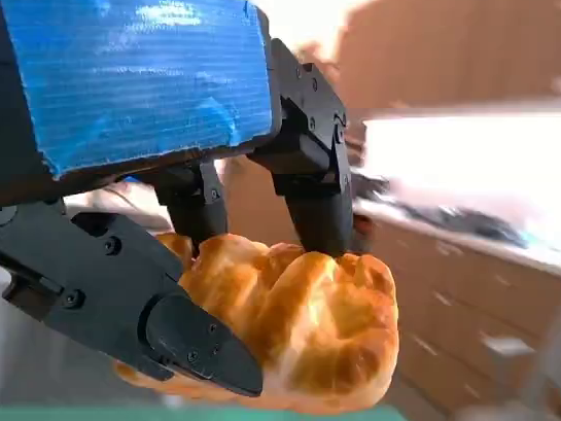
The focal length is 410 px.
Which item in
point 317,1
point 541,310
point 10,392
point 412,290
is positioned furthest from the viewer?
point 317,1

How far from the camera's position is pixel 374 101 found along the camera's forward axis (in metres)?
2.920

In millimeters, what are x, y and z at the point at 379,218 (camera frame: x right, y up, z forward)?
(599, -50, 2465)

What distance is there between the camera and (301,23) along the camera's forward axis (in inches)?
138.94

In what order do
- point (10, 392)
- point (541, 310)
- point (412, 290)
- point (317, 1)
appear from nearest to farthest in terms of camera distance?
1. point (10, 392)
2. point (541, 310)
3. point (412, 290)
4. point (317, 1)

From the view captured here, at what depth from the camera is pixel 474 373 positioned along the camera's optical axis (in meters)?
1.750

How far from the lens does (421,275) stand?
82.62 inches

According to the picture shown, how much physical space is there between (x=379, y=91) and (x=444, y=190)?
3.012ft

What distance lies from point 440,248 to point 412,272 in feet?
0.689

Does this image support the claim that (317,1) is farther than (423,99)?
Yes

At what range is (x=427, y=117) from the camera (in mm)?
2568

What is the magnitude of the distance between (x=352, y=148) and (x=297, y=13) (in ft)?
4.436

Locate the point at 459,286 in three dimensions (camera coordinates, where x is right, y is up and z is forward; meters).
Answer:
(0.835, -0.355, 1.890)

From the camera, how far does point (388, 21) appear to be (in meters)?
2.907

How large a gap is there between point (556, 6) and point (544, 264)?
1.255 m

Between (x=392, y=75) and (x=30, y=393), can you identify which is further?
(x=392, y=75)

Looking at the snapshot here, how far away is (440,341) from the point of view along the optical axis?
192.6 centimetres

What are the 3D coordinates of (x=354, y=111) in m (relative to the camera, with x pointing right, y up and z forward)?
(0.567, 0.757, 3.100)

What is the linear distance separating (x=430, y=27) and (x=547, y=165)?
118.5 centimetres

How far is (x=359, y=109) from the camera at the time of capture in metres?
3.043

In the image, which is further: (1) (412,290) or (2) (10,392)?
(1) (412,290)

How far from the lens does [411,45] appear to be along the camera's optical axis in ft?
8.810

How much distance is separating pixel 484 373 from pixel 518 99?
1328 millimetres
